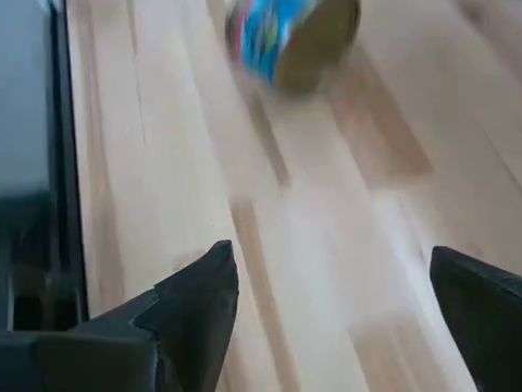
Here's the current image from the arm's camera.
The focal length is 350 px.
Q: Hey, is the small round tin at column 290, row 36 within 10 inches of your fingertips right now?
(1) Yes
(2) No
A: 1
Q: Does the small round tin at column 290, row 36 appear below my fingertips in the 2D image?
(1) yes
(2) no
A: 2
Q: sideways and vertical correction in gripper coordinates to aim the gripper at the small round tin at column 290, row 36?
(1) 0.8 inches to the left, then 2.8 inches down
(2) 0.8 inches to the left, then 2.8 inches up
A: 2
